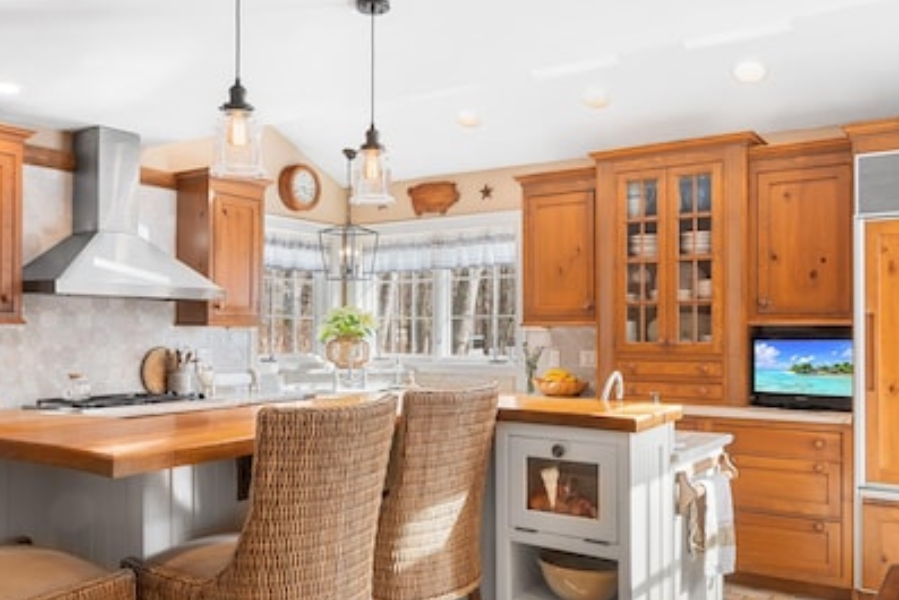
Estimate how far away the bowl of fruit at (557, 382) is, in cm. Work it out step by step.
Edge pixels: (534, 384), (586, 384)
Real size: about 28.3 cm
Size in the image = 586 - 534 = 52 px
Focal length: about 830 px
Depth = focal length * real size / size in the image = 830 * 28.3 / 52 = 451.7 cm
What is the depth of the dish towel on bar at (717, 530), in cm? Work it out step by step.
Edge pixels: (715, 471), (720, 575)
Real size: about 35.9 cm
Size in the image = sqrt((720 - 715)^2 + (575 - 471)^2) = 104 px
Depth = focal length * real size / size in the image = 830 * 35.9 / 104 = 286.5 cm
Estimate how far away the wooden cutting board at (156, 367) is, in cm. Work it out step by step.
Edge pixels: (159, 345), (151, 394)
Real size: about 30.2 cm
Size in the image = sqrt((159 - 151)^2 + (394 - 345)^2) = 50 px
Depth = focal length * real size / size in the image = 830 * 30.2 / 50 = 501.3 cm
